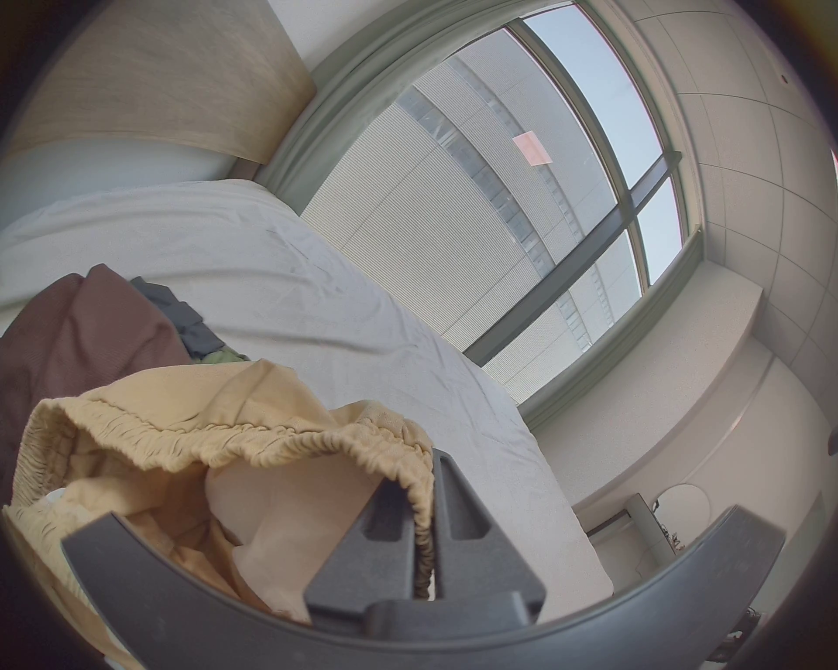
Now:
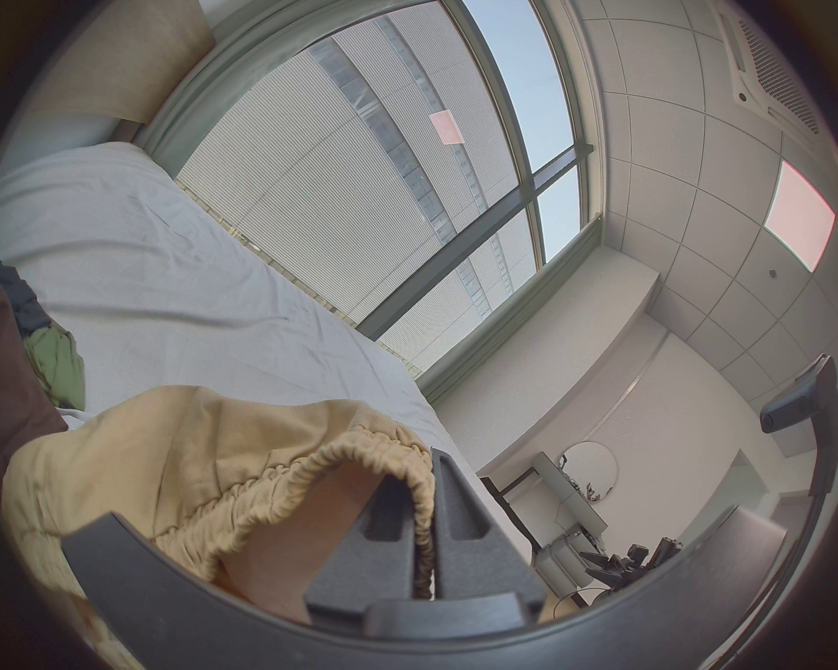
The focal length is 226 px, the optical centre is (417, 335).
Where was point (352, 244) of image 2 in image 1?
[463, 274]
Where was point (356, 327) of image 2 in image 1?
[464, 354]
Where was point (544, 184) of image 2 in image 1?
[643, 200]
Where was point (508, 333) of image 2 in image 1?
[613, 362]
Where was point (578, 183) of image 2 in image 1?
[673, 195]
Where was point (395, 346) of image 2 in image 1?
[496, 375]
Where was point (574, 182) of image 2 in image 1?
[670, 194]
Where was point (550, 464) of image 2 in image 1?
[644, 506]
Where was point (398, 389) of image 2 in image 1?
[506, 416]
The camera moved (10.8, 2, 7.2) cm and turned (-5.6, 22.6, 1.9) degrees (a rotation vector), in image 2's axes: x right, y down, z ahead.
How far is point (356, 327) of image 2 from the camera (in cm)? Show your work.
Match in image 1: (464, 354)
Lens distortion: small
Corrected for the turn = (464, 354) rotated by (5.6, -22.6, -1.9) degrees = (374, 331)
Shift in x = 374 − 356 = 18 px
Pixels from centre = 374 − 417 = -43 px
Depth = (focal length × move right − pixels from centre × move ahead) / shift = (226 × 10.8 − (-43) × 7.2) / 18 = (2440.8 − (-309.6)) / 18 = 2750.4 / 18 = 152.8 cm
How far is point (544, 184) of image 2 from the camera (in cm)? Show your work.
Match in image 1: (643, 200)
Lens distortion: too large to triangulate
Depth by eye ≈ 136.8 cm
